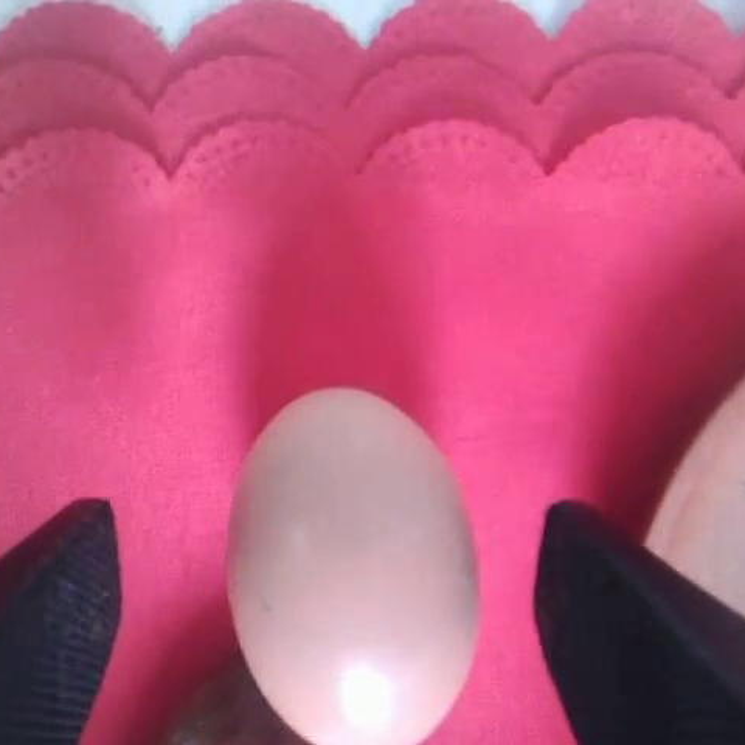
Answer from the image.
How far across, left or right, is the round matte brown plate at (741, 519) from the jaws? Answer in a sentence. My estimate is 7.4 cm right.
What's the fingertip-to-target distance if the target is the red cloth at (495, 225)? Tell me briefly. About 7.1 cm.
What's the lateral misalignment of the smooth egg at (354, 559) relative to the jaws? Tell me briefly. 0.2 cm right, roughly.
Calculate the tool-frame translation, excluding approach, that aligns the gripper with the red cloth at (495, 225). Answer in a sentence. It's 3.2 cm right and 4.2 cm up in the gripper's frame.
